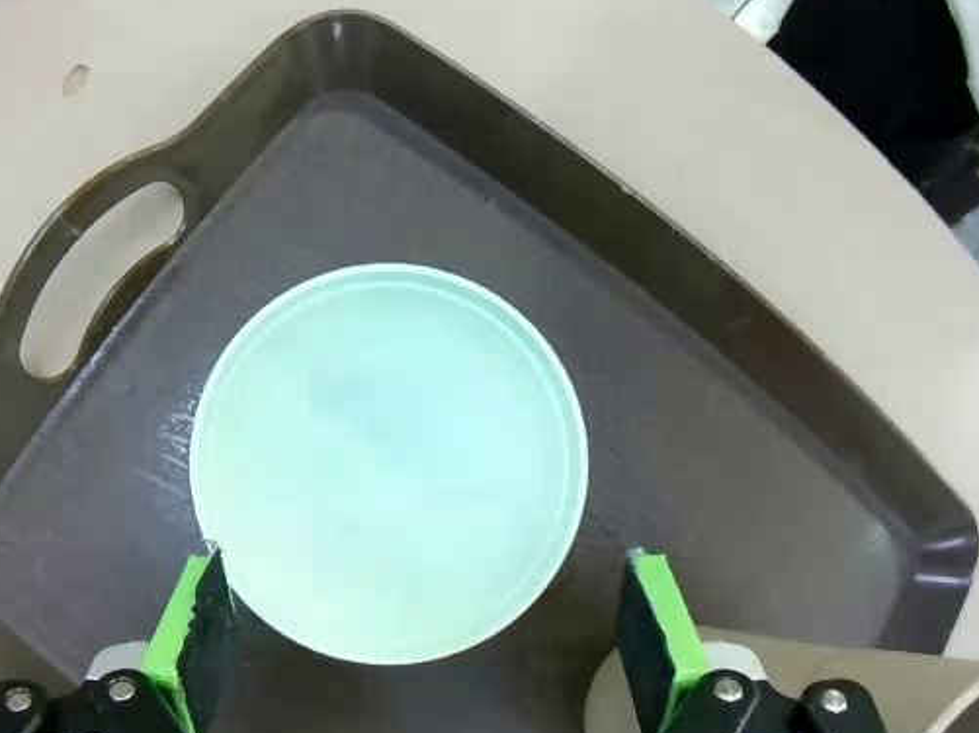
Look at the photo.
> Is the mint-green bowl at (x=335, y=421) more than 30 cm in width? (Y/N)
N
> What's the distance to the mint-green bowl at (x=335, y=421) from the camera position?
21.7 cm
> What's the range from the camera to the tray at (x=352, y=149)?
26.4 cm
